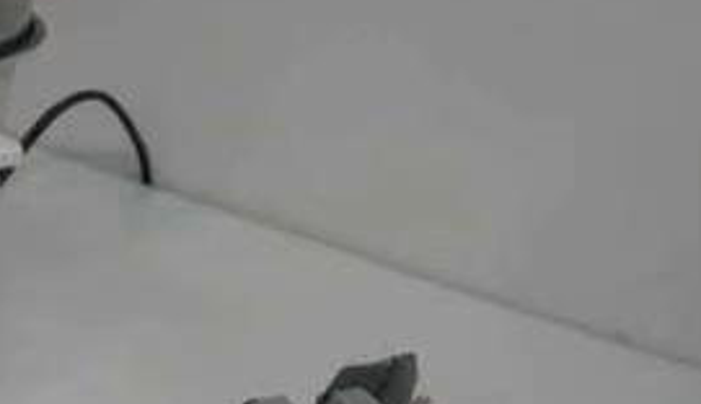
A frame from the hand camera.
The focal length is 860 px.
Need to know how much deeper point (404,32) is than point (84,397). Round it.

About 6 inches

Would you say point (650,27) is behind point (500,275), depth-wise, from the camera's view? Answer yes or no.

No

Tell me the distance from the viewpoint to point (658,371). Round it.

About 20 inches

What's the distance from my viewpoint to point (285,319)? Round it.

About 20 inches

